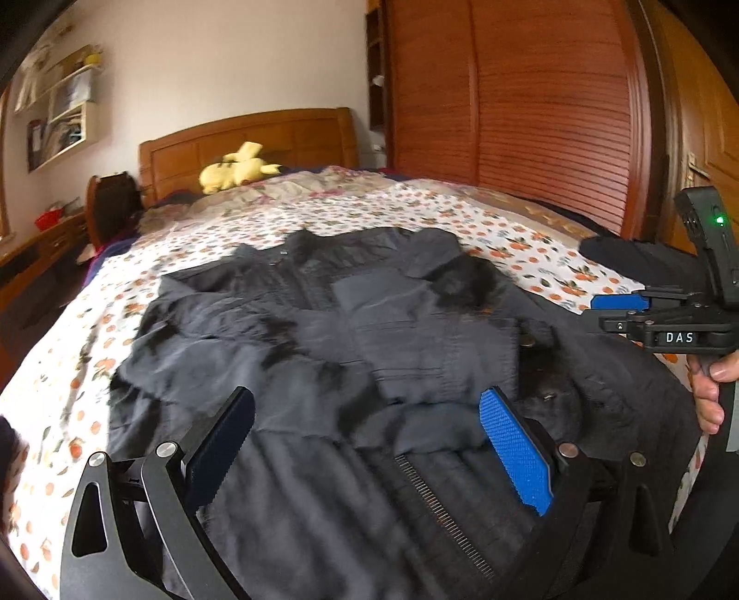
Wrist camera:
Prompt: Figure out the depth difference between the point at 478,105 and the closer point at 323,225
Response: 14.5 cm

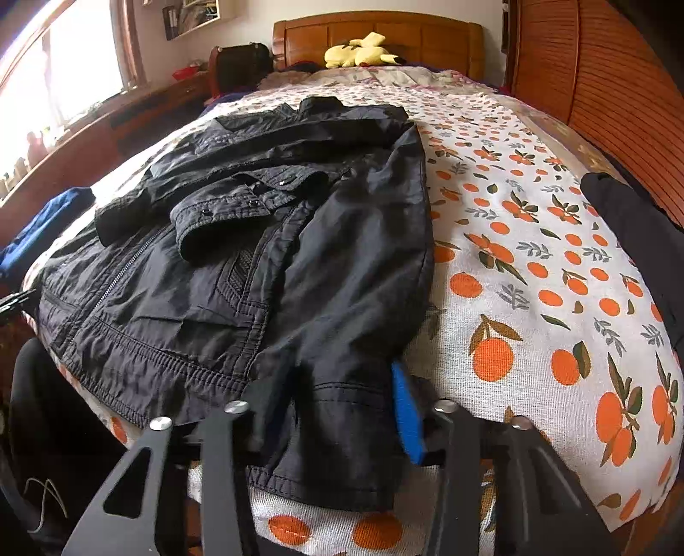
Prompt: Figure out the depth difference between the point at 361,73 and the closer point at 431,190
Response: 83.5 cm

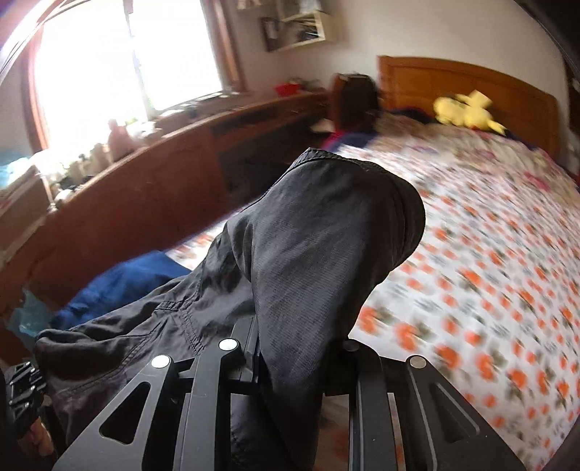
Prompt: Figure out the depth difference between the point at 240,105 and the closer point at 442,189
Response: 90.6 cm

